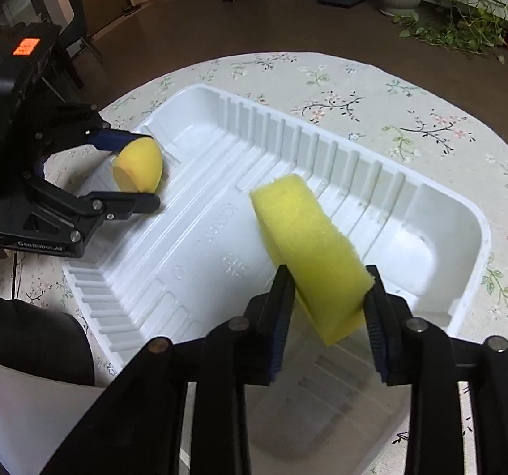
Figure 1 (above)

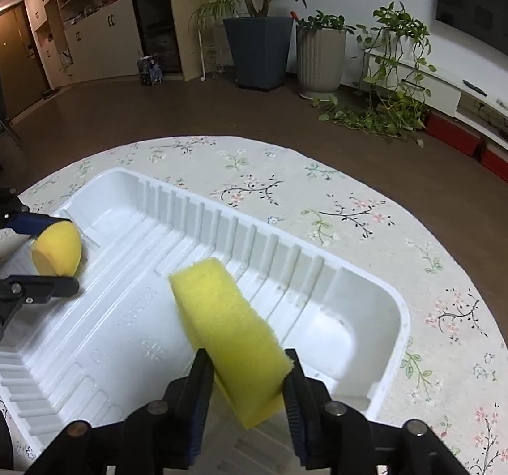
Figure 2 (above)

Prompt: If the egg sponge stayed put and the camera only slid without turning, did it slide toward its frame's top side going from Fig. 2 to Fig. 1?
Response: No

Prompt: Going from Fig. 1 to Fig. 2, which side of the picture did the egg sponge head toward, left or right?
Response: Left

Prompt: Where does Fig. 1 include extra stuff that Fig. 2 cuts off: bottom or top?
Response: Bottom

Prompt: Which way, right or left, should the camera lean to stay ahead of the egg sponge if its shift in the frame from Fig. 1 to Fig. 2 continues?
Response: Left

